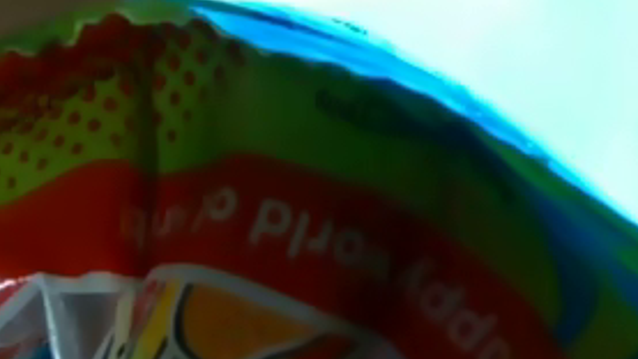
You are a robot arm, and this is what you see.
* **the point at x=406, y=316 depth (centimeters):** 8.1
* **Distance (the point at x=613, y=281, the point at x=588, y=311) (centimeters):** 0.5
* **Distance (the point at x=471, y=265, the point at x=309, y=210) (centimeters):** 1.8
